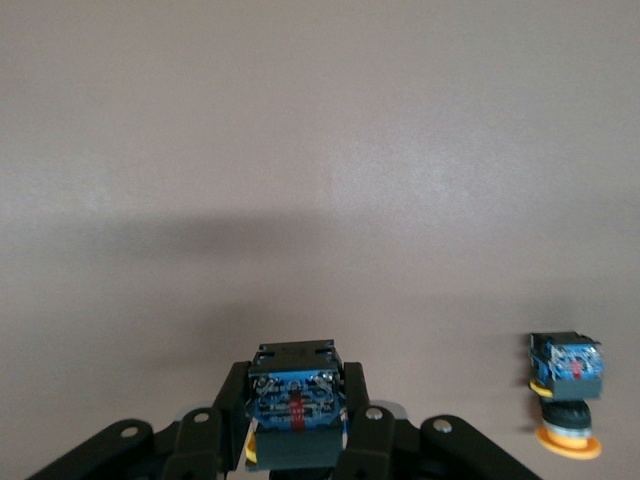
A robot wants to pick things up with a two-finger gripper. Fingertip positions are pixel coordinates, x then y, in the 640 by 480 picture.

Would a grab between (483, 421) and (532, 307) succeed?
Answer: No

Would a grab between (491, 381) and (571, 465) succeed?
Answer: No

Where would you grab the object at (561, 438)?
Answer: [[519, 340], [593, 430]]

